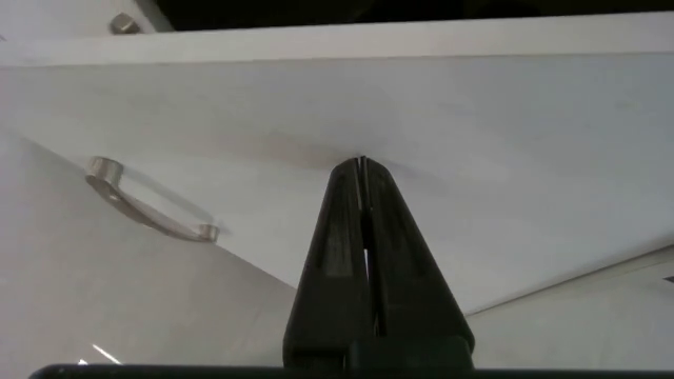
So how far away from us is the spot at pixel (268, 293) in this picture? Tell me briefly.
Close to 869 mm.
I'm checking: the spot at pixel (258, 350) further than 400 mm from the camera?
yes
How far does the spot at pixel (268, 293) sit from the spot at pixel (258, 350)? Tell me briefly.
Somewhere around 132 mm.
